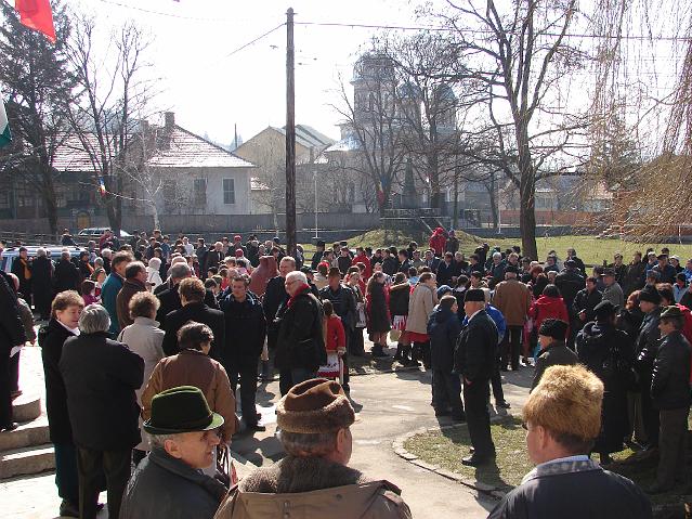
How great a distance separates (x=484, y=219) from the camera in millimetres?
67305

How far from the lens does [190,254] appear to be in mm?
23706

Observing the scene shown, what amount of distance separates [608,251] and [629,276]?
27.9 feet

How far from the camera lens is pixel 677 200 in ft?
19.2

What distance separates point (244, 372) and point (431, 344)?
8.44 feet

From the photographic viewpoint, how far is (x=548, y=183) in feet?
45.2

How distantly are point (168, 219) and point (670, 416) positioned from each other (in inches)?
1764

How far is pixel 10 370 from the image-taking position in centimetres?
810

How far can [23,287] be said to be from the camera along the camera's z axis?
1893 cm

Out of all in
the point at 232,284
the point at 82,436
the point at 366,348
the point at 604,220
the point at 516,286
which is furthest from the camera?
the point at 366,348

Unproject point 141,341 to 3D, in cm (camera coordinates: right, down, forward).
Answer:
(-173, 70, 669)

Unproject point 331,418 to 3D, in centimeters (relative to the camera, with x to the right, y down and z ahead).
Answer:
(-5, 58, 289)

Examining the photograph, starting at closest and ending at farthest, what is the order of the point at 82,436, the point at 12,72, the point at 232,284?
the point at 82,436, the point at 232,284, the point at 12,72

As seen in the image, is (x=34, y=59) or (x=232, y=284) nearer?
(x=232, y=284)

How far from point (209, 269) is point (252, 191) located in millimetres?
51352

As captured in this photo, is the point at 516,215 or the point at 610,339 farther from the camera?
the point at 516,215

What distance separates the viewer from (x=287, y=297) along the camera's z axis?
12.4 meters

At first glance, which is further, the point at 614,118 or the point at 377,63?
the point at 377,63

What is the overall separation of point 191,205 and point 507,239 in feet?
74.9

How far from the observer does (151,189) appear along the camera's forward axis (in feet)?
157

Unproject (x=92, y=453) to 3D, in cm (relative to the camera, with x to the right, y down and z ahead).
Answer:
(-189, 145, 590)

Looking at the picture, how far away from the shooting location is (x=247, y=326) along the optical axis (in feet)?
30.6

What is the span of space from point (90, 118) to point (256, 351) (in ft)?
119
